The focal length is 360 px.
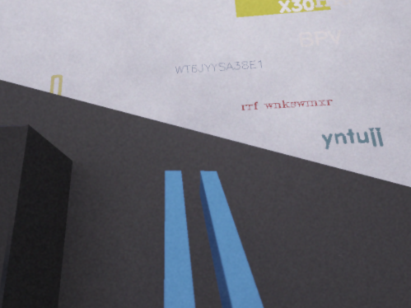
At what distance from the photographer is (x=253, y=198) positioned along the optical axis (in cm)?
19.9

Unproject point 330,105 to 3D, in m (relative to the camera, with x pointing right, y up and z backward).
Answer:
(0.071, 0.028, -0.216)

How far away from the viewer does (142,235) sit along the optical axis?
0.191 m

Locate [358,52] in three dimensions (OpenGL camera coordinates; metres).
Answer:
(0.090, 0.061, -0.227)

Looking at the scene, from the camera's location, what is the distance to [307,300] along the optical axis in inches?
7.26

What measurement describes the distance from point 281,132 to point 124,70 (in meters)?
0.103

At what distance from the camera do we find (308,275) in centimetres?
18.8

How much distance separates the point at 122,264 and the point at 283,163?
0.103 meters

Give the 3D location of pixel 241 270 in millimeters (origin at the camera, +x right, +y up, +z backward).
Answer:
(8, -28, -88)

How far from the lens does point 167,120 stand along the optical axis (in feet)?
0.696

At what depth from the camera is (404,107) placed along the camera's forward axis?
21.6cm

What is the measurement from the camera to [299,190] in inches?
7.89

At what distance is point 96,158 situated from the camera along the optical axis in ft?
0.669

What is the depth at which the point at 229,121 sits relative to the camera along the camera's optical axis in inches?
8.37
